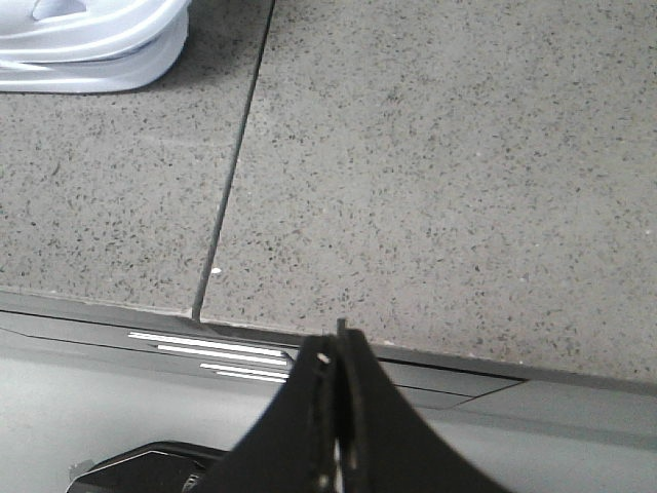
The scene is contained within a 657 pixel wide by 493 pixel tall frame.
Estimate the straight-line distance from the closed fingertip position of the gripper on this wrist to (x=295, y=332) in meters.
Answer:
0.135

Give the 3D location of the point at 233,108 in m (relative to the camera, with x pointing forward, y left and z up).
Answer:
(0.301, 0.055, 0.075)

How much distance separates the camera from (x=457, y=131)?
0.934 feet

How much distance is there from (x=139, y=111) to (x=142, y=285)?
110 mm

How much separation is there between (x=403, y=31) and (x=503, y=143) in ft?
0.315

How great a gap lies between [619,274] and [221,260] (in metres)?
0.198

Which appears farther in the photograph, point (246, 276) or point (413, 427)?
point (246, 276)

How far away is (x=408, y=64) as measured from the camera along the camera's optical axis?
0.998ft

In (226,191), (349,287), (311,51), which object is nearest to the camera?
(349,287)

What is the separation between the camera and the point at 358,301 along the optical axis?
0.827 ft

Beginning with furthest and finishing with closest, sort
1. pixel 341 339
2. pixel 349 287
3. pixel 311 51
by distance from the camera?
1. pixel 311 51
2. pixel 349 287
3. pixel 341 339

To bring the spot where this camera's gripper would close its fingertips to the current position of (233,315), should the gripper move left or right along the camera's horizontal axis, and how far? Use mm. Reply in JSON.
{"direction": "left", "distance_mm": 49}

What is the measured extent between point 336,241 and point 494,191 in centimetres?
8.8

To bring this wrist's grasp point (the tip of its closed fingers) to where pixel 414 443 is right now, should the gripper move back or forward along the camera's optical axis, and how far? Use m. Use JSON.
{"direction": "back", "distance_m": 0.045}

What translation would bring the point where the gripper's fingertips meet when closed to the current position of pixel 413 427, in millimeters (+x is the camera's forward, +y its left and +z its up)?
(-41, -10, 3)

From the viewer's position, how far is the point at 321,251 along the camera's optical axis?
0.865 ft

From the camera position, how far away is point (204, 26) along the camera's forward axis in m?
0.326

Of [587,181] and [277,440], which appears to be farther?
[587,181]

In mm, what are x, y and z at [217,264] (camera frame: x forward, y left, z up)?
(265, 57, -16)

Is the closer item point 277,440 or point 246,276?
point 277,440

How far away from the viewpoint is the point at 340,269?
0.849 feet

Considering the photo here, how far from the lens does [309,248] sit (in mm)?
265

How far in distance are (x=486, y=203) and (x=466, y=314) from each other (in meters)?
0.061

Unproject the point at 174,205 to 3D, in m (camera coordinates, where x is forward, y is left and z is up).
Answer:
(0.280, 0.084, 0.016)

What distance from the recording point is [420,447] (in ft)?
0.230

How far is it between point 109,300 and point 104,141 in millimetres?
98

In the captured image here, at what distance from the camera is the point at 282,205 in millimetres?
275
